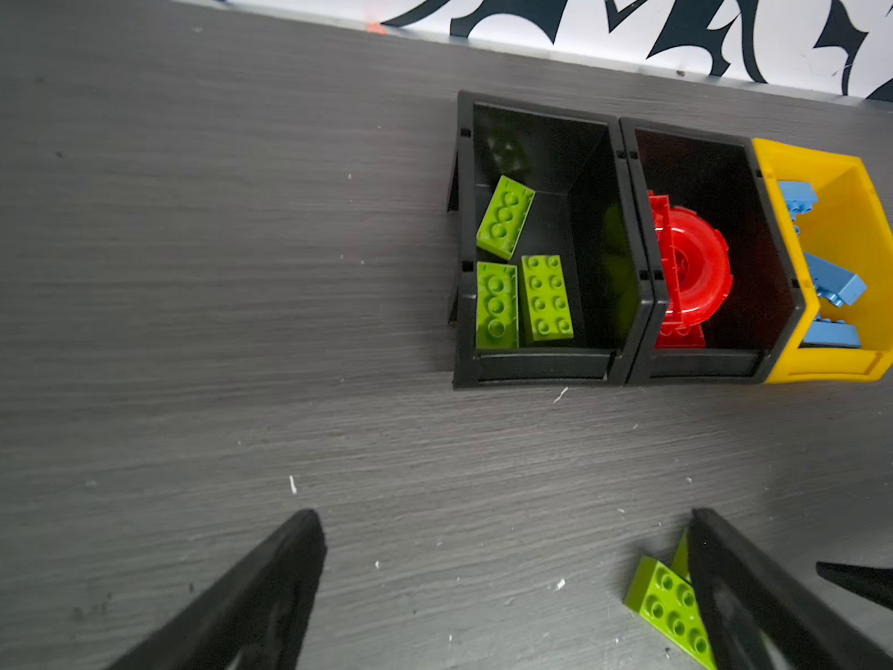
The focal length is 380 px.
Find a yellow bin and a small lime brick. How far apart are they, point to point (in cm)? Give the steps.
Yellow bin: pixel (847, 236), depth ≈ 33.8 cm
Small lime brick: pixel (544, 301), depth ≈ 27.8 cm
Offset in the image plane ≈ 28.4 cm
Depth offset = 33.8 − 27.8 = 6.0 cm
Straight-line distance = √(offset in the image plane² + depth offset²) = √(28.4² + 6.0²) = 29.0 cm
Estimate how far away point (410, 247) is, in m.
0.298
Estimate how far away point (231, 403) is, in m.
0.235
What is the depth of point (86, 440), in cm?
21.3
